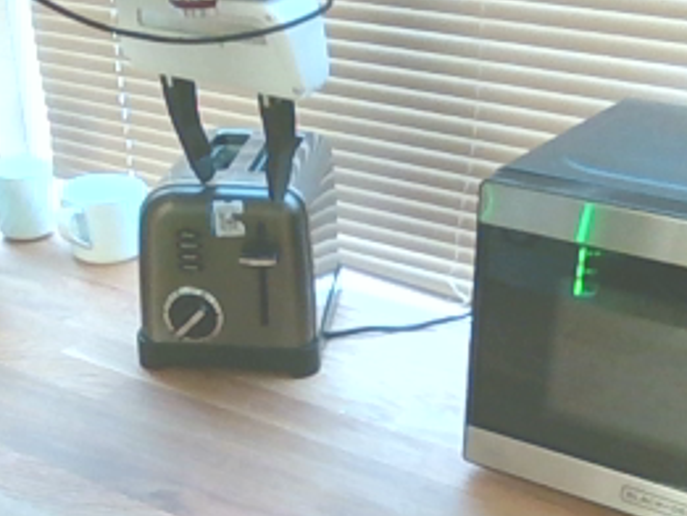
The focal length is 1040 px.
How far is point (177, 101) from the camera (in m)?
0.877
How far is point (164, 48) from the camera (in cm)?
84.1
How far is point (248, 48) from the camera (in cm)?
78.4
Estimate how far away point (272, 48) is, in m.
0.769
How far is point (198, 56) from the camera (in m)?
0.821
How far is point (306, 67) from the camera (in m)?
0.764
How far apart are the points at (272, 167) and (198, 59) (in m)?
0.100
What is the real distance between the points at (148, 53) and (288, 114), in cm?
13.6
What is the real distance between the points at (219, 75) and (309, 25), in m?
0.097
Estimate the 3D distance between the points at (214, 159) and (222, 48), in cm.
12.8
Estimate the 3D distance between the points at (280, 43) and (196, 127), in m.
0.152
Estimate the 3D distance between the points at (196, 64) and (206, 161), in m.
0.097
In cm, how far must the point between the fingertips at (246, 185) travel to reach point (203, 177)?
4.2
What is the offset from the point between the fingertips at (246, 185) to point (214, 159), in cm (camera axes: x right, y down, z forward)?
-2.9, -2.6, 1.5
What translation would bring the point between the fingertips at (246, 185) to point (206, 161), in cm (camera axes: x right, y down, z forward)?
-3.5, -2.2, 0.9
